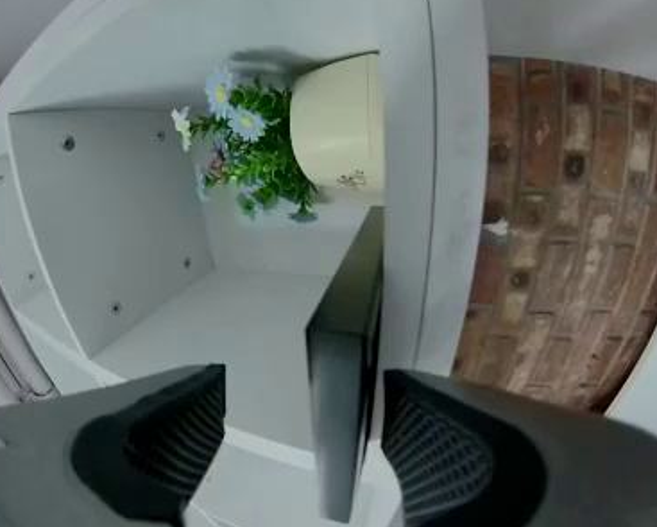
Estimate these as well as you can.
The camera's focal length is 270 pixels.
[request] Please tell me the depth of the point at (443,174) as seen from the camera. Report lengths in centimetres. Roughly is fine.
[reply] approx. 8 cm
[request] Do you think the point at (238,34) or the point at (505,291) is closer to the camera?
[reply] the point at (238,34)
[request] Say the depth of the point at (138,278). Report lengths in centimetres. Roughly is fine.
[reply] approx. 30 cm
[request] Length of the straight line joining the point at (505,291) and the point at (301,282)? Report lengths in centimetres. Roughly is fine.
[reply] approx. 33 cm
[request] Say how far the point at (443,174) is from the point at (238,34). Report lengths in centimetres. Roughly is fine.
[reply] approx. 16 cm
